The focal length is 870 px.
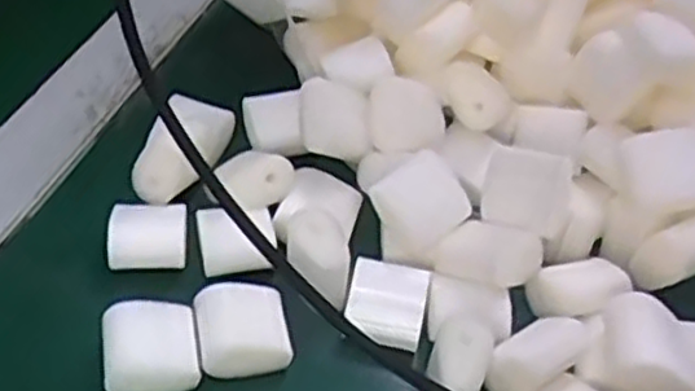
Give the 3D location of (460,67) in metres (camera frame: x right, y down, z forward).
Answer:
(0.056, -0.064, 0.434)

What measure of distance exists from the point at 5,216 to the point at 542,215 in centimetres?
25.0

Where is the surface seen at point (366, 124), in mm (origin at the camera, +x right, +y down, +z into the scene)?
(9, -34, 415)

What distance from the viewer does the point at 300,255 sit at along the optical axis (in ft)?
1.209

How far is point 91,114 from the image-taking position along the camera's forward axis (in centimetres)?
46.1

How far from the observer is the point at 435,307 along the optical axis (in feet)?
1.199

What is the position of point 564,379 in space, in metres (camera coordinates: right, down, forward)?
(0.087, 0.074, 0.348)

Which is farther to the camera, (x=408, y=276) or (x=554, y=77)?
(x=554, y=77)

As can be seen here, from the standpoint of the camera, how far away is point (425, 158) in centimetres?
39.0

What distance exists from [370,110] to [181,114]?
95 mm

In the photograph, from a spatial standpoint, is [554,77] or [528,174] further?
[554,77]

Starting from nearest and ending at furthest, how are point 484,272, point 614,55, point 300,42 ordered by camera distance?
point 484,272 → point 614,55 → point 300,42

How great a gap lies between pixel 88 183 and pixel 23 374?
0.098 metres

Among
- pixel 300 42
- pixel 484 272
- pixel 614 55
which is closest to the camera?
pixel 484 272

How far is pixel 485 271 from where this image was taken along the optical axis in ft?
1.211

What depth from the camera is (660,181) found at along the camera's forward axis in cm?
39.2

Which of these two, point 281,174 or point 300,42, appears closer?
point 281,174

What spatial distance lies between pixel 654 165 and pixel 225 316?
202 millimetres

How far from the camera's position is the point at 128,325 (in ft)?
1.146

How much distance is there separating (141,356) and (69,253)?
0.077 metres

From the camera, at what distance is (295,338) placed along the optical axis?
359 mm

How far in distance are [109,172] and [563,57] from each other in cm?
22.9

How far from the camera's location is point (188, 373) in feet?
1.133
